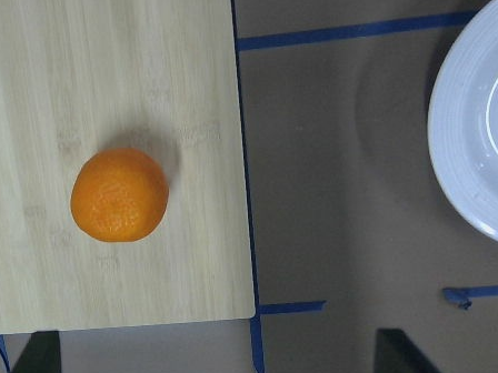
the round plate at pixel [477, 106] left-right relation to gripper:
right
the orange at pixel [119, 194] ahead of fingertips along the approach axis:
7.8 inches
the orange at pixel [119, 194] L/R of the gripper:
left
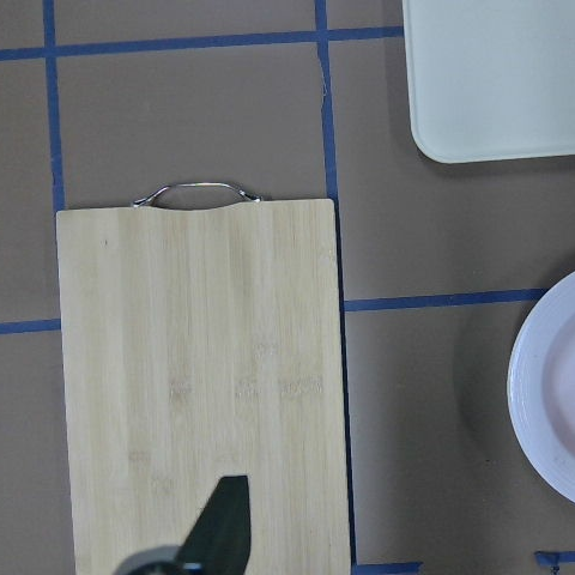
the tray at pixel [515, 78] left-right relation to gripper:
right
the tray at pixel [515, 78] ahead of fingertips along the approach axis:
13.9 inches
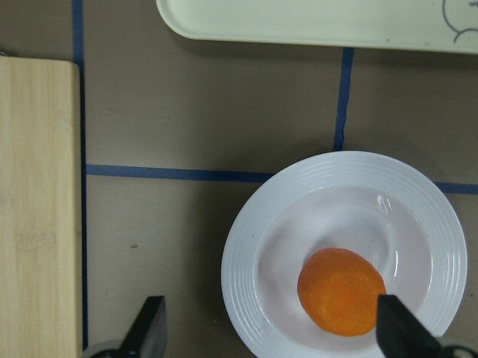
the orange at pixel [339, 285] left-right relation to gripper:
right
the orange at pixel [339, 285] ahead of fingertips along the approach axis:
4.4 inches
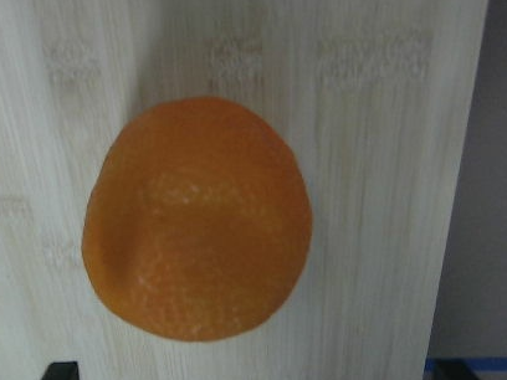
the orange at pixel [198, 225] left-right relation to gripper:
left
